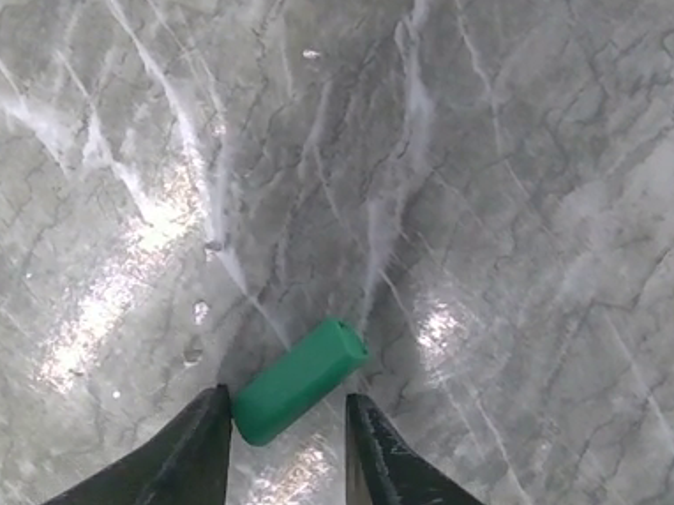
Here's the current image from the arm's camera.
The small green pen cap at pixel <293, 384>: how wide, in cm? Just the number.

1.2

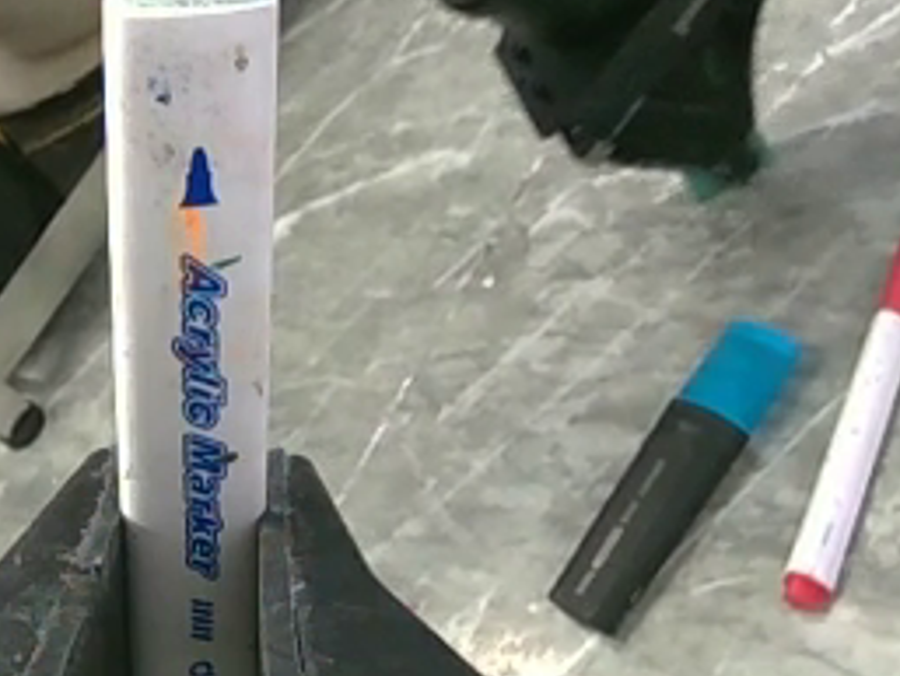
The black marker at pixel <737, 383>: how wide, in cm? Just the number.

2.5

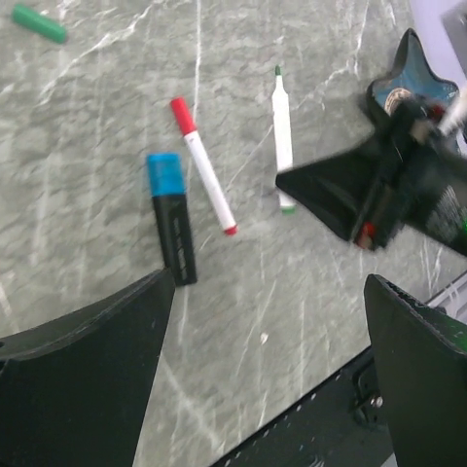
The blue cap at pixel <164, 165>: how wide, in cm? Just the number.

2.5

